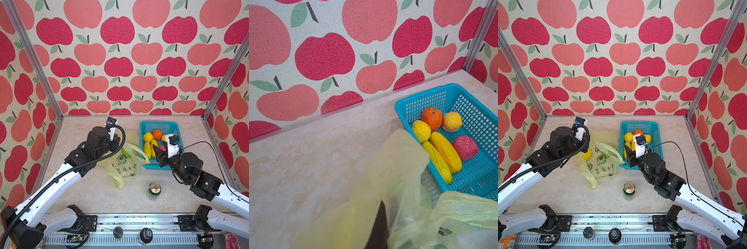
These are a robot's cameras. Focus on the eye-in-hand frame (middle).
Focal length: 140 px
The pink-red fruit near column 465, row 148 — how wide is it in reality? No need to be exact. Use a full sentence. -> From the image, the width of the pink-red fruit near column 465, row 148 is estimated at 6 cm.
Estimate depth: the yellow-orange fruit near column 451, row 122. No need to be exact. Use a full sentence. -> The range from the camera to the yellow-orange fruit near column 451, row 122 is 46 cm.
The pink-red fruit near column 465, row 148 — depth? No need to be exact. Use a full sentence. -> The camera depth at the pink-red fruit near column 465, row 148 is 40 cm.
